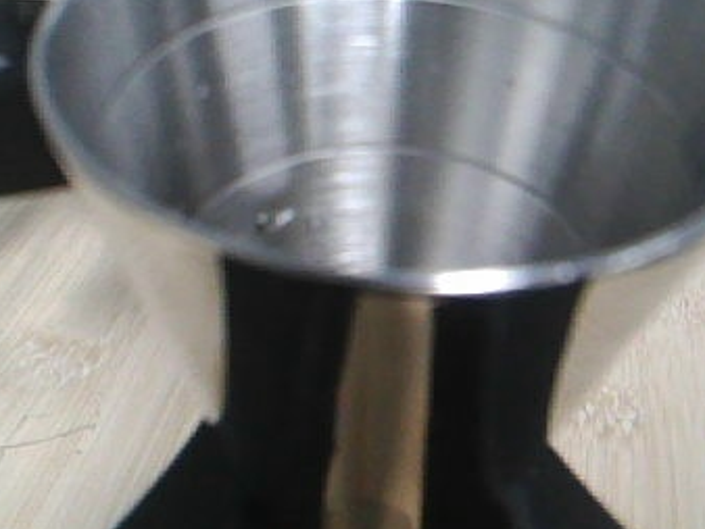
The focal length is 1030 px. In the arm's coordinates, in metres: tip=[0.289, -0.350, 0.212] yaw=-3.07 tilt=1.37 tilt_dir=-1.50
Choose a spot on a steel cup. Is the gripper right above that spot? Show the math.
Steel cup: pixel (407, 84)
Spot straight below the gripper: (364, 439)
Gap right in the image ≈ 0.001 m
Gap up in the image ≈ -0.002 m
Image right, in the arm's axes = (cos(yaw), sin(yaw)) = (cos(-3.07), sin(-3.07)) = (-0.997, -0.072)
Image up, in the arm's axes = (-sin(yaw), cos(yaw)) = (0.072, -0.997)
Move = gap right · image right + gap up · image up = 0.001 · (-0.997, -0.072) + (-0.002) · (0.072, -0.997) = (-0.001, 0.002) m
Goal = tip + move = (0.289, -0.350) + (-0.001, 0.002) = (0.288, -0.348) m
Distance to move = √((-0.001)² + 0.002²) = 0.002 m
Lined up (within 0.02 m)? 0.002 < 0.02, so yes
